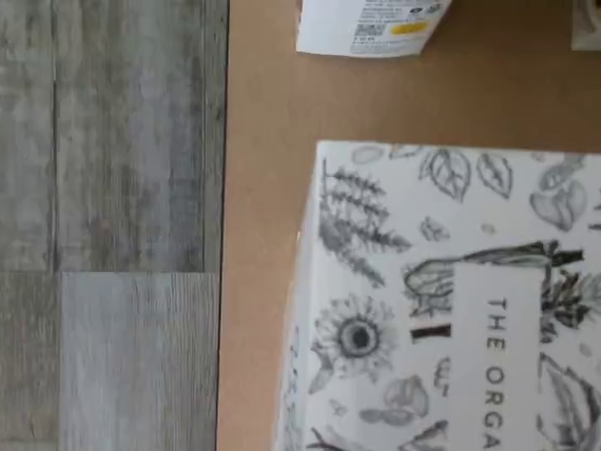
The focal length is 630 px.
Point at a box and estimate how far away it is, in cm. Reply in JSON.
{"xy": [363, 28], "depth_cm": 26.2}
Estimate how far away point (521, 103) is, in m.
0.30
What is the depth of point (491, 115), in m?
0.30
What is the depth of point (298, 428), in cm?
12.0
